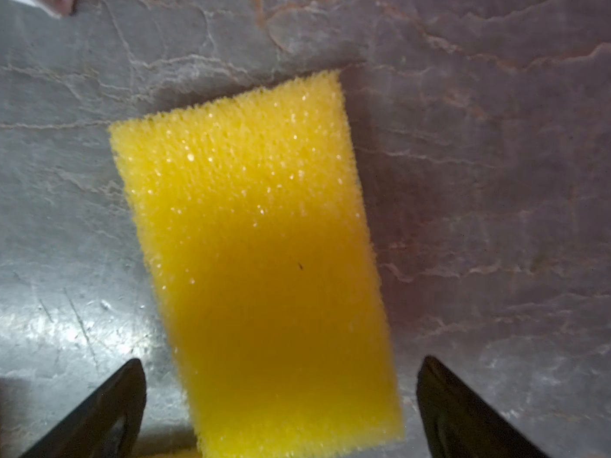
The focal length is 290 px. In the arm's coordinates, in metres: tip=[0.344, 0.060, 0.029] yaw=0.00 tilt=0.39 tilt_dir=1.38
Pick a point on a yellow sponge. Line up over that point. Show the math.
Yellow sponge: at (239, 170)
Going straight down, the gripper lands at: (273, 378)
Gap right in the image ~ -0.010 m
Gap up in the image ~ 0.062 m
Image right, in the arm's axes = (cos(yaw), sin(yaw)) = (cos(0.00), sin(0.00)) = (1.000, 0.000)
Image up, in the arm's axes = (-sin(yaw), cos(yaw)) = (0.000, 1.000)
Move = gap right * image right + gap up * image up = -0.010 * (1.000, 0.000) + 0.062 * (0.000, 1.000) = (-0.010, 0.062) m
New position = tip + move = (0.344, 0.060) + (-0.010, 0.062) = (0.334, 0.122) m
Distance to move = sqrt((-0.010)**2 + 0.062**2) = 0.063 m
Lined up already (within 0.02 m)? 0.063 >= 0.02, so no
